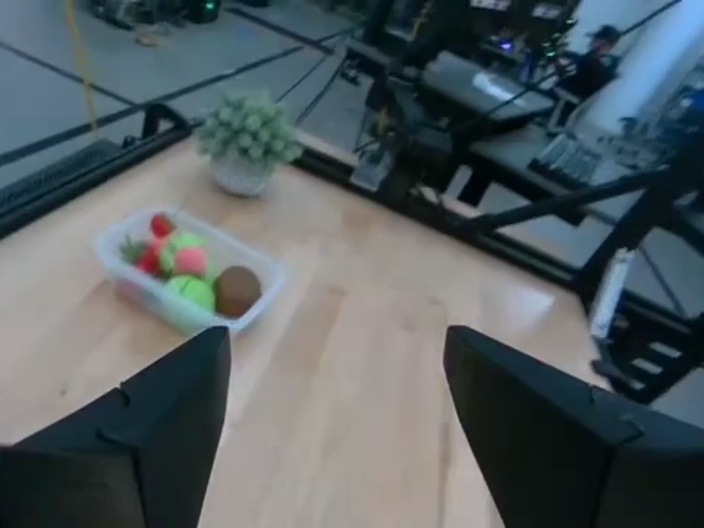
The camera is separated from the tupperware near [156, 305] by 451 mm.
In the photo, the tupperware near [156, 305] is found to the left of the gripper.
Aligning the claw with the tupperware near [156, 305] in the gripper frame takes 147 mm left and 132 mm down.
